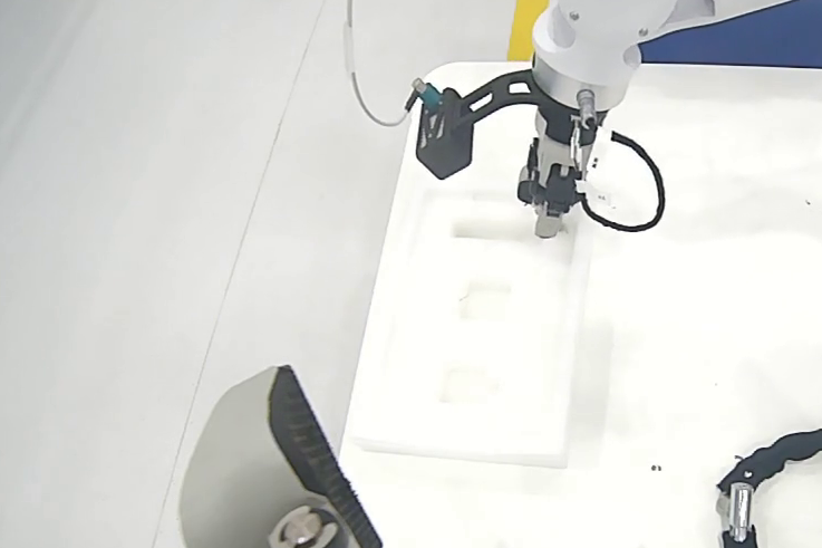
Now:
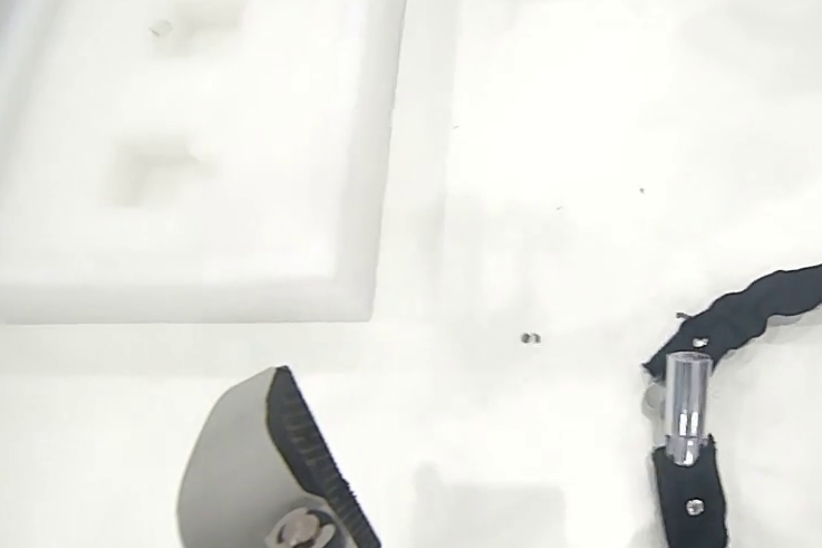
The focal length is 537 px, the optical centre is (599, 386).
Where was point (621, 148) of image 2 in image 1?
[705, 361]
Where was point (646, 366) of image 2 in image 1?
[718, 485]
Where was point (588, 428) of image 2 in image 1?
[688, 519]
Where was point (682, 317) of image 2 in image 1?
[738, 458]
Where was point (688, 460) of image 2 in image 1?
[741, 538]
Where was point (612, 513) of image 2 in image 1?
out of view
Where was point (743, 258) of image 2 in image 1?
[772, 426]
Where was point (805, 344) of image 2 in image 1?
[807, 476]
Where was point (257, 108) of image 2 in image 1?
[520, 348]
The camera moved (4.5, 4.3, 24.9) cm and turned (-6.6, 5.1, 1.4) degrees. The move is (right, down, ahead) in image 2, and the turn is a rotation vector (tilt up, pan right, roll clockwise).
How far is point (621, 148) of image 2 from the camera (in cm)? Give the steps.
Match in image 1: (705, 361)
Lens distortion: small
With the camera's turn undone = (705, 361) rotated by (6.6, -5.1, -1.4) degrees = (656, 297)
Disparity in y = 297 − 148 = 149 px
Pixels from centre = 297 − 386 = -89 px
Depth = (focal length × move down − pixels from centre × move ahead) ÷ disparity = (537 × 4.3 − (-89) × 24.9) ÷ 149 = (2309.1 − (-2216.1)) ÷ 149 = 4525.2 ÷ 149 = 30.4 cm
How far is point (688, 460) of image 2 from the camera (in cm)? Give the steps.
Match in image 1: (741, 538)
Lens distortion: small
With the camera's turn undone = (741, 538) rotated by (6.6, -5.1, -1.4) degrees = (691, 468)
Disparity in y = 468 − 460 = 8 px, too small to triangulate
Depth by eye ≈ 23.3 cm
